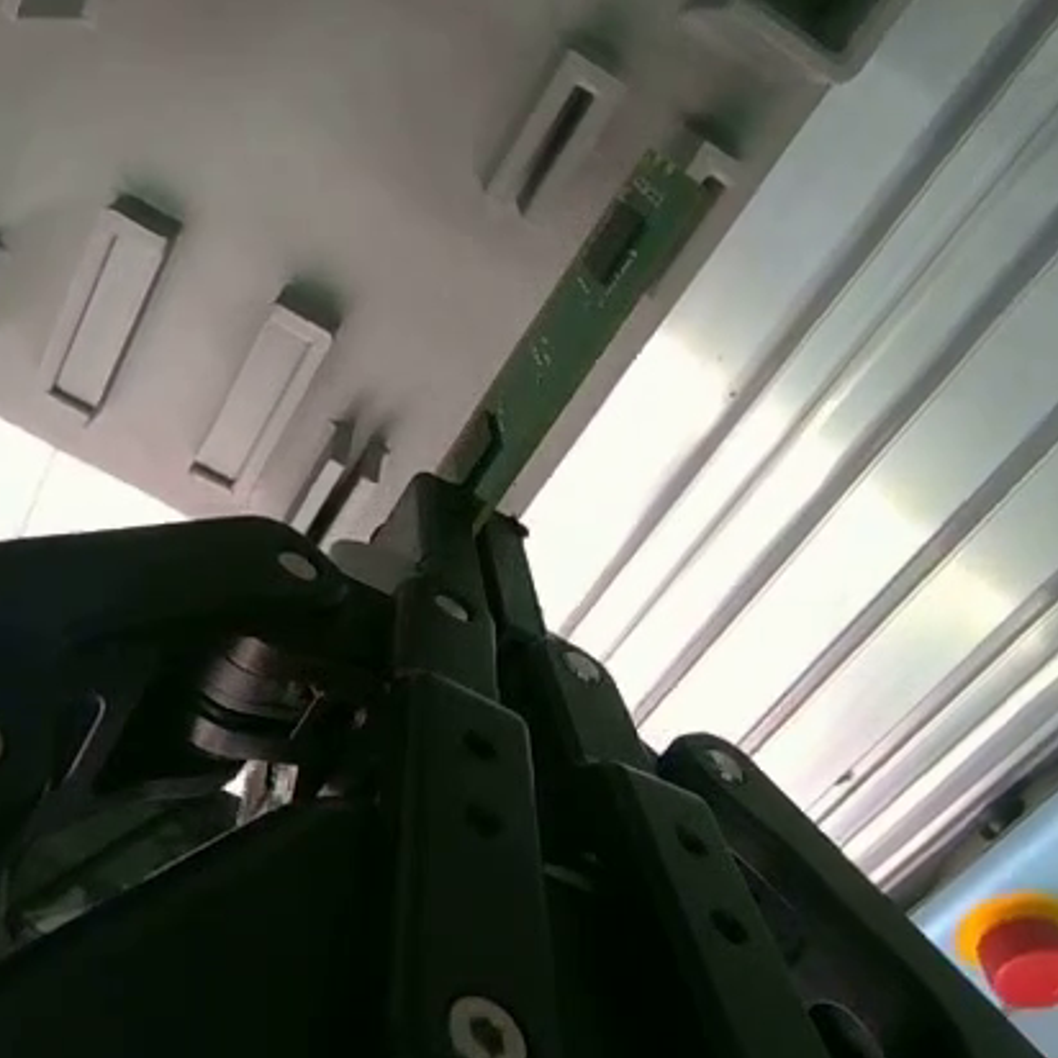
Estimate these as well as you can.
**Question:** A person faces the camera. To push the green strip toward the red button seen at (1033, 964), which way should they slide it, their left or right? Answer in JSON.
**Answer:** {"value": "left"}

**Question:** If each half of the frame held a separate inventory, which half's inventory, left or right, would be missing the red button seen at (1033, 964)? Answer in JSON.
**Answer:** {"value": "left"}

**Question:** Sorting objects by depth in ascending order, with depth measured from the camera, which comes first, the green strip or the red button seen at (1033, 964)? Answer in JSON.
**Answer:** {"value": "the green strip"}

